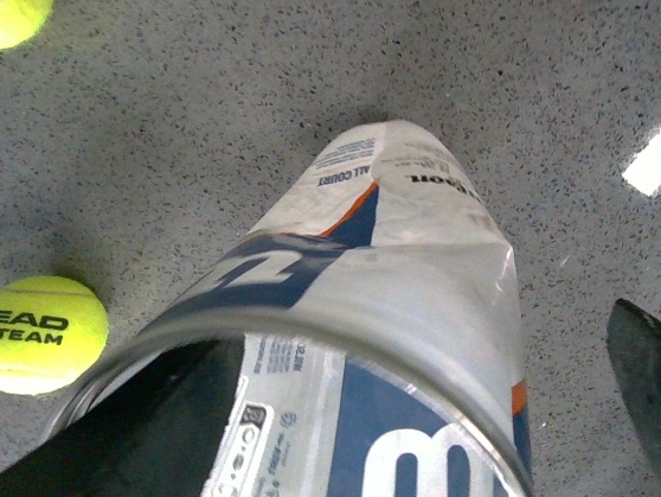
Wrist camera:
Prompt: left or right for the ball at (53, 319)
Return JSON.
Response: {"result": "left"}

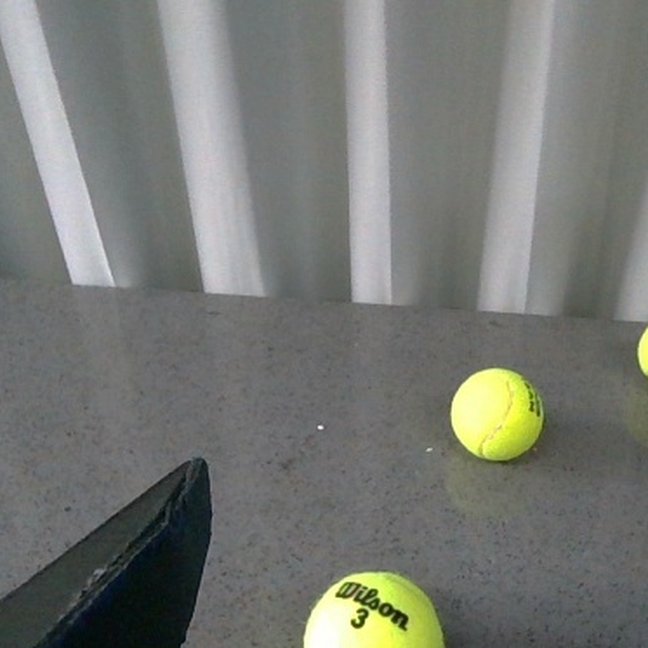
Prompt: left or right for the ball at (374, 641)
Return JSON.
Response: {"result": "left"}

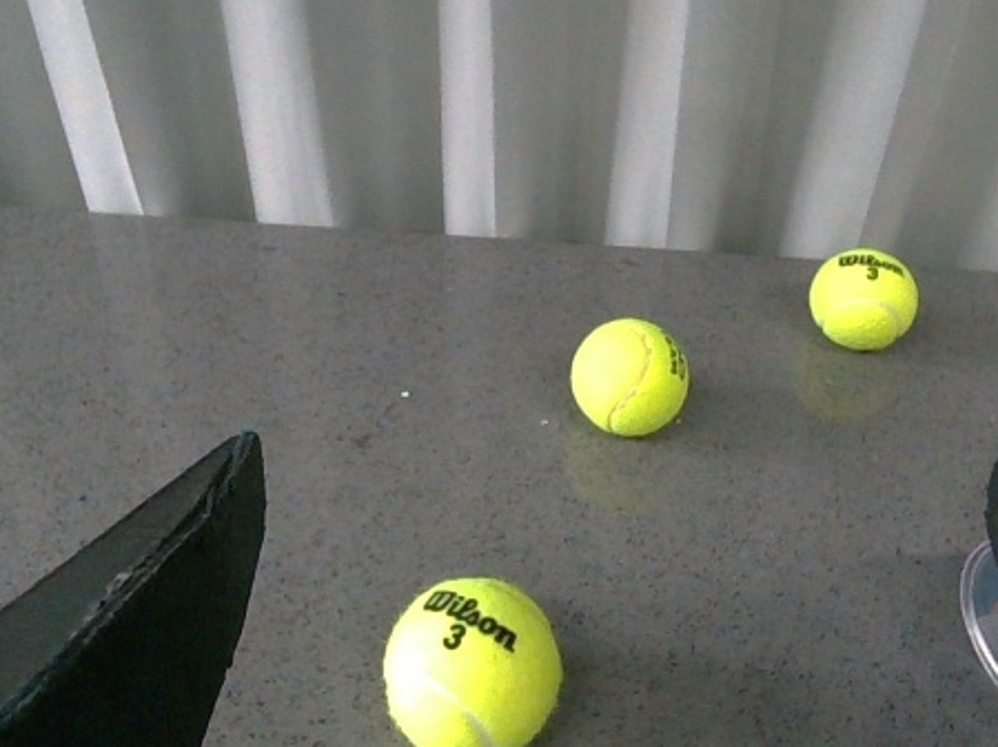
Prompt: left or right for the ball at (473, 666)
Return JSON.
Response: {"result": "left"}

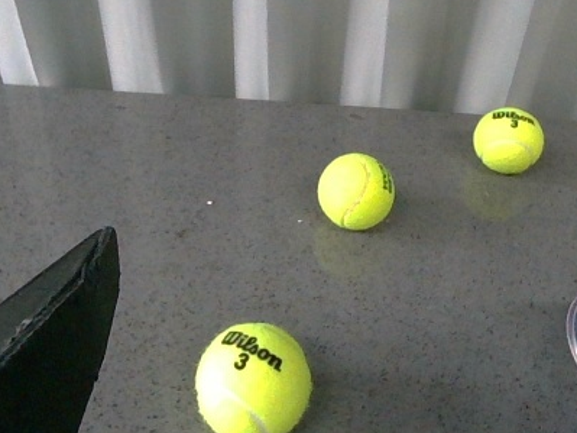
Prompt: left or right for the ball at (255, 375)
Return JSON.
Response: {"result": "left"}

